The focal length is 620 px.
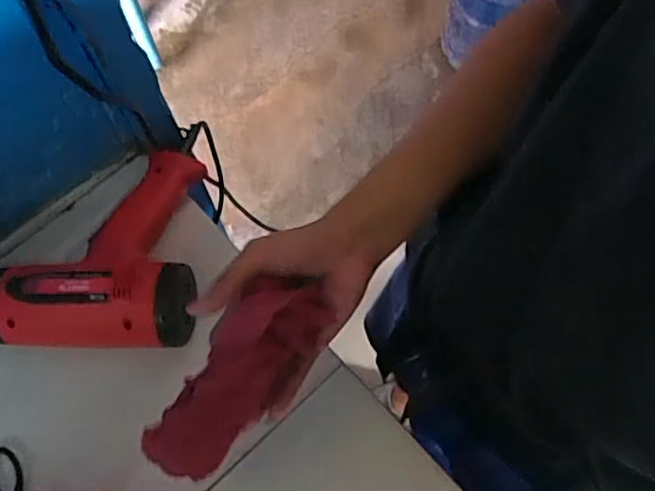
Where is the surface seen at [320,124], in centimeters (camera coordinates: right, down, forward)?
(-1.7, -32.1, 162.6)

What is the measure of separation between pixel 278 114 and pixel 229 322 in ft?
4.401

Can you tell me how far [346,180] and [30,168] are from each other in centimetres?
106.2

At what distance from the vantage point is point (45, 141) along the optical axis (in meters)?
0.548

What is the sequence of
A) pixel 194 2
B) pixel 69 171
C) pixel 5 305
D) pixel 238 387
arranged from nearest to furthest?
pixel 238 387 < pixel 5 305 < pixel 69 171 < pixel 194 2

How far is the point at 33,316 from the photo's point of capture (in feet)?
1.641

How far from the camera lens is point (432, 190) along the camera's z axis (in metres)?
0.422

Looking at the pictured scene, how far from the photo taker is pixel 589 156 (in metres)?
0.282

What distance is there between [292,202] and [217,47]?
535 millimetres

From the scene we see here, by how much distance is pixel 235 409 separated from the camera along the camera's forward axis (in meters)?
0.381

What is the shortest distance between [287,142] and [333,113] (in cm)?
15.5

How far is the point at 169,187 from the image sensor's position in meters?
0.571

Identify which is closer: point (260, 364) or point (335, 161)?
point (260, 364)

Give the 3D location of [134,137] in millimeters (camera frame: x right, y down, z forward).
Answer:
(-187, -105, 602)

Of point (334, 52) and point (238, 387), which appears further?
point (334, 52)

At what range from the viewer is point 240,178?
158.3cm

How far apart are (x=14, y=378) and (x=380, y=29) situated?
1471mm

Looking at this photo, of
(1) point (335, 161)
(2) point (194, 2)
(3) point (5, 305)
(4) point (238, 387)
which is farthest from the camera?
(2) point (194, 2)

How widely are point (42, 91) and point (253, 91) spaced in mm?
1221

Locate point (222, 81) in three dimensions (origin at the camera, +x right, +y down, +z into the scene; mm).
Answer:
(-288, -453, 1696)

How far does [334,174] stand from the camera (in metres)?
1.585

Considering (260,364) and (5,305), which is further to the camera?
(5,305)

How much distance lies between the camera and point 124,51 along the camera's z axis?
510mm
